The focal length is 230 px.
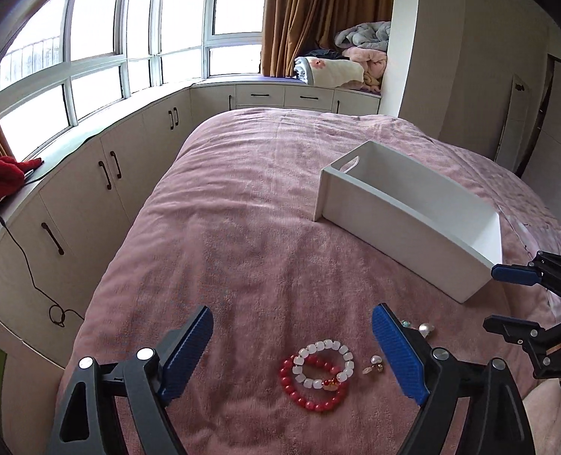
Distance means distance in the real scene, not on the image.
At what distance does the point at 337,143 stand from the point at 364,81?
1317mm

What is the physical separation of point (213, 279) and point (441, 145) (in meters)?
1.033

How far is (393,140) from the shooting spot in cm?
61.9

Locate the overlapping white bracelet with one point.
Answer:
(324, 363)

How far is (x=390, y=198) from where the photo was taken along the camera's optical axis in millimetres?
267

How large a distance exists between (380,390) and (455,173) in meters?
0.549

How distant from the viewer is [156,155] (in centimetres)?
110.6

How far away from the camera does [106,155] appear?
677 mm

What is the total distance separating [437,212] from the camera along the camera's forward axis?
0.367m

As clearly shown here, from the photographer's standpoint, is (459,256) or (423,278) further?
(423,278)

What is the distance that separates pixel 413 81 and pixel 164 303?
1.636 meters

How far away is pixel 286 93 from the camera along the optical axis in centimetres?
147.6

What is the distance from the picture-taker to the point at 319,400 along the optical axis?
0.181 m

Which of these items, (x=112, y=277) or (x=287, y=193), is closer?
(x=112, y=277)

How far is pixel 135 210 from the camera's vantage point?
3.105ft

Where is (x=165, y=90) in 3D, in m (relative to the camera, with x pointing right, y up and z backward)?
(-0.834, 1.012, -1.306)

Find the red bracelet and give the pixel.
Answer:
(310, 405)

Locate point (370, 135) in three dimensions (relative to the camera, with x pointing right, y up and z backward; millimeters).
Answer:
(281, 300, -655)

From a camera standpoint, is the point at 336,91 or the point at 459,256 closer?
the point at 459,256
